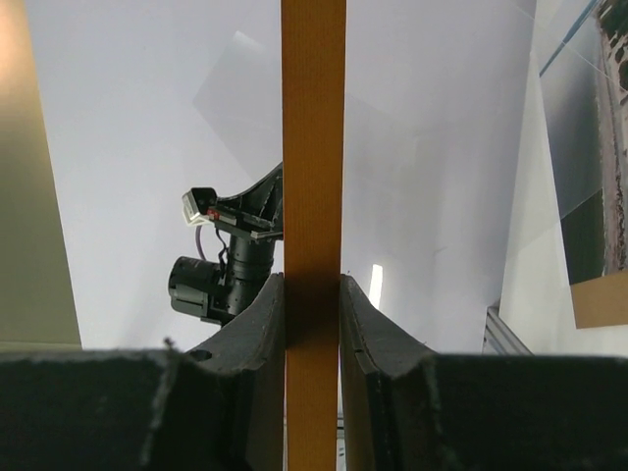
The depth of the surface at (56, 180) is 798 mm.
The vector from the surface at (296, 187) to the surface at (576, 243) has a length of 516 mm.
Of the surface at (576, 243) and the surface at (166, 147), the one farther from the camera is the surface at (166, 147).
From where the picture was taken, the surface at (383, 142) is about 725 mm away.
The camera is separated from the surface at (243, 128) by 726 mm.
Measured from the camera, the surface at (296, 187) is 125 mm away.
The camera is separated from the surface at (590, 277) by 472 mm.
